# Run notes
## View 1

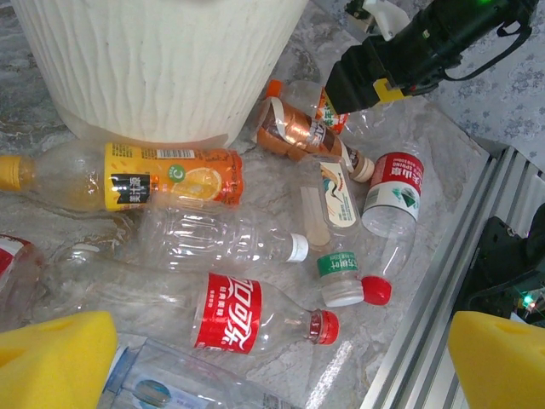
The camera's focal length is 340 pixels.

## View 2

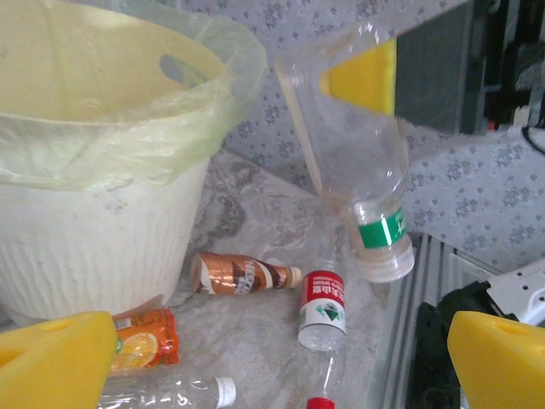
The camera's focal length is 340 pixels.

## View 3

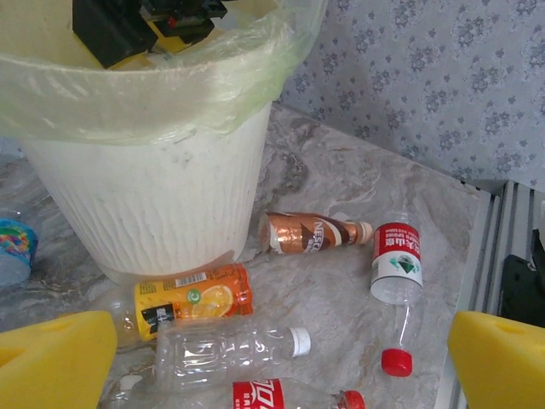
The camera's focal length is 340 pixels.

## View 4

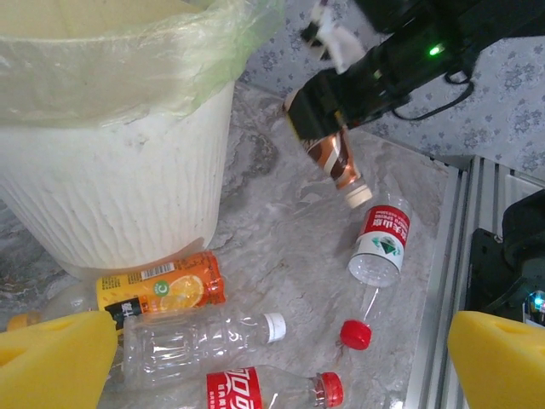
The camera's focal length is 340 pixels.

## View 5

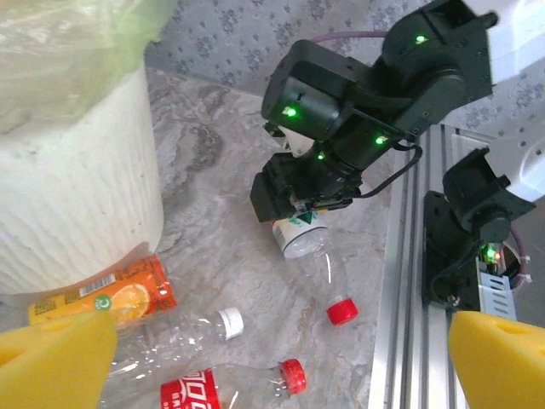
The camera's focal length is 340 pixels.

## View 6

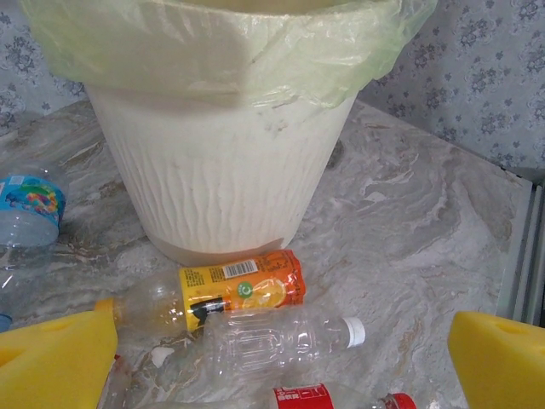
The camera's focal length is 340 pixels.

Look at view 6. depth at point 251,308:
33 cm
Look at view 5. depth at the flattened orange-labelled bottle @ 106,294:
32 cm
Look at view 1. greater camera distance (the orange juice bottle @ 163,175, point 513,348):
the orange juice bottle @ 163,175
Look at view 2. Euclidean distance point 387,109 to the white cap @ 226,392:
33 cm
